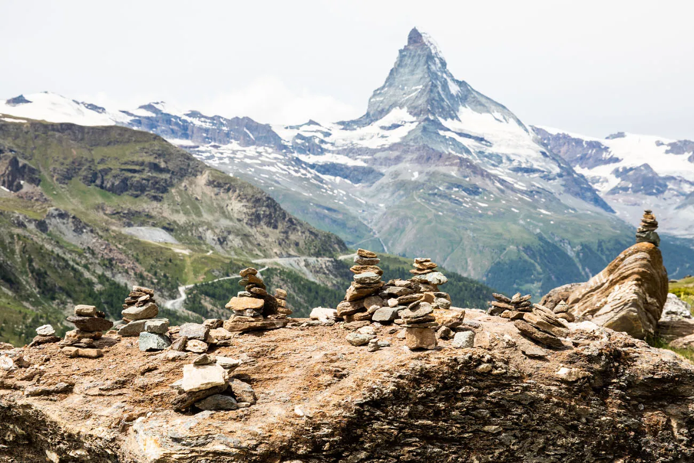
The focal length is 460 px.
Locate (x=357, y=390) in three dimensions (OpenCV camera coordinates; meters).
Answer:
(0.32, 4.67, 13.62)

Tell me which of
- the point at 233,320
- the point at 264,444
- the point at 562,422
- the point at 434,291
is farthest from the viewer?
the point at 434,291

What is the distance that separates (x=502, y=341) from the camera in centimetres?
1537

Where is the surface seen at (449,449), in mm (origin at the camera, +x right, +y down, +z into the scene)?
(3100, 6587, 13984)

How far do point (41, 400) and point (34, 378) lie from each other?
39.7 inches

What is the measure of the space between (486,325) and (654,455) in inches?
262

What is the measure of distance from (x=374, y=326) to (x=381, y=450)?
463cm

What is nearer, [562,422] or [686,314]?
[562,422]

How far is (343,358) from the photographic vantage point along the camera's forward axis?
15.2m

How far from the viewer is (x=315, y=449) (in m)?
12.9

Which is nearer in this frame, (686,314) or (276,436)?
(276,436)

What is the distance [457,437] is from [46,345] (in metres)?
14.6

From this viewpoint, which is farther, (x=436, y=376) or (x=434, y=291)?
(x=434, y=291)

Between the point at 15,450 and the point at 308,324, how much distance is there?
10.4 m

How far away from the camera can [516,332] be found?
1638 centimetres

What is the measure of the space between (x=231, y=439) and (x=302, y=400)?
242 centimetres

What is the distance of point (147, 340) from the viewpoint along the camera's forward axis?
16125 mm

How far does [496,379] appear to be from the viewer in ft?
46.6

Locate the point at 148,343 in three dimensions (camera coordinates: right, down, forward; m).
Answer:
(-6.88, 3.86, 16.03)

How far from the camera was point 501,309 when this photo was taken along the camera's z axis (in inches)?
818

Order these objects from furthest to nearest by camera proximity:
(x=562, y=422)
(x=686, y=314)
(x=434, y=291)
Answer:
(x=686, y=314) > (x=434, y=291) > (x=562, y=422)

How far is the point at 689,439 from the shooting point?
15.8m

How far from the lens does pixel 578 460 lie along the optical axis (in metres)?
14.9
